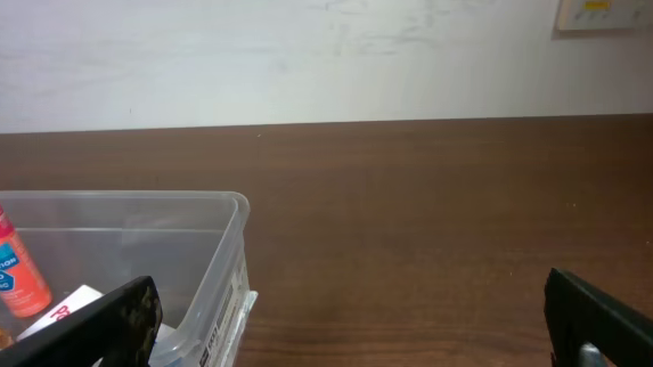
- What side-to-side motion aligns the claw with the orange bottle, in cm?
= 25.2 left
- What is the depth gap between the gripper fingertips and the orange bottle, along the approach direction only, in cm? Number only.
= 14.6
